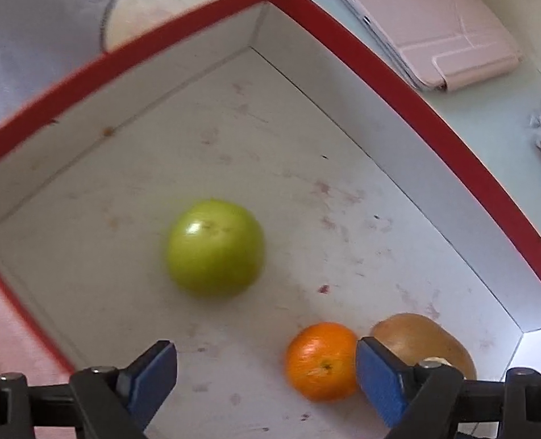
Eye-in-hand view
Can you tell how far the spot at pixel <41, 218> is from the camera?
7.9 inches
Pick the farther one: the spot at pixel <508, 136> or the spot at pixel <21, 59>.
the spot at pixel <508, 136>
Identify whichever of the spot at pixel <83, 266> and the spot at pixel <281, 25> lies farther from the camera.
the spot at pixel <281, 25>
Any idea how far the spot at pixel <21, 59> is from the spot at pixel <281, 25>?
6.7 inches
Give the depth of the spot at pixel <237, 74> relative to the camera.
10.8 inches
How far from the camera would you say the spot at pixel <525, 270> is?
9.4 inches
